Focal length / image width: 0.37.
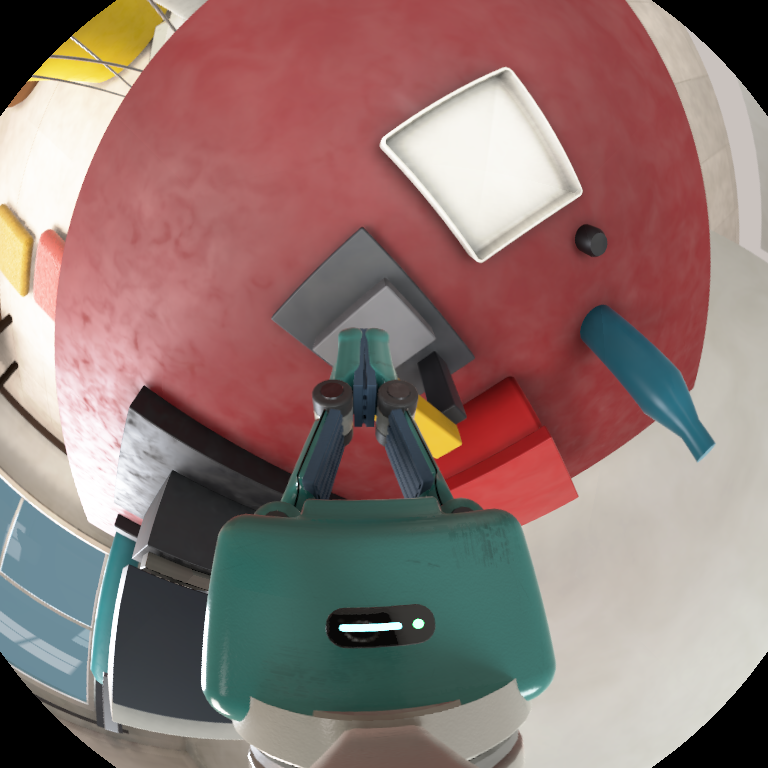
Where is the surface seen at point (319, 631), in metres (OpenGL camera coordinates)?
(-0.011, -0.043, -0.035)

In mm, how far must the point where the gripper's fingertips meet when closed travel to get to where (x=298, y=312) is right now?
141

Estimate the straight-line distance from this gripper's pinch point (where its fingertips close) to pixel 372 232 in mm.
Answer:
140

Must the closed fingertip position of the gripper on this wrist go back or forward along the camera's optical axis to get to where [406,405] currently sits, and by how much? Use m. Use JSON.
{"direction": "back", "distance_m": 0.037}

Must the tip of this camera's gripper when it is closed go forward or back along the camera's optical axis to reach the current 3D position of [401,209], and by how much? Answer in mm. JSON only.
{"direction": "forward", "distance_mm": 65}

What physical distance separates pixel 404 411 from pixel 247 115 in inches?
9.89

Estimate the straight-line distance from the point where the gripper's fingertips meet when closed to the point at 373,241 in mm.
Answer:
129

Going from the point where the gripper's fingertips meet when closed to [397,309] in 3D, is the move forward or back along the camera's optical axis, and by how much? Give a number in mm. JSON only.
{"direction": "forward", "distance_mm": 93}

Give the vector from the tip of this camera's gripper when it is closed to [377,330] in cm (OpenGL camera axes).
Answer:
(0.7, 1.6, 0.1)

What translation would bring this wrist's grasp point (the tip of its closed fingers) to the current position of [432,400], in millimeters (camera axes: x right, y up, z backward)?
(52, -24, -109)

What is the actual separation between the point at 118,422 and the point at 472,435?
573mm

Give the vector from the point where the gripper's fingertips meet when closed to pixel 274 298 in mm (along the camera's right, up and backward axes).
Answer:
(-93, 71, -108)

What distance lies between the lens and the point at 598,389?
0.362 m

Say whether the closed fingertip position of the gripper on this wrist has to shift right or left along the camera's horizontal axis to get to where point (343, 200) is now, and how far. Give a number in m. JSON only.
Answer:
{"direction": "left", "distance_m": 0.023}

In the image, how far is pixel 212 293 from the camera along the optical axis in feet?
0.758

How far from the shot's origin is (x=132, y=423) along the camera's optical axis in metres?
0.278

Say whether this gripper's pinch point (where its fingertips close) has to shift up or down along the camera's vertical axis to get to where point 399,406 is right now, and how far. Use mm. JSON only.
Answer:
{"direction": "down", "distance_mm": 18}

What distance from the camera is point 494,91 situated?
0.125m

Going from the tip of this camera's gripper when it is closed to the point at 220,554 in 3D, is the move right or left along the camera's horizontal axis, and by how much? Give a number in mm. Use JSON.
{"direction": "left", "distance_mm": 23}

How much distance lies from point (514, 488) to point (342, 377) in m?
0.296
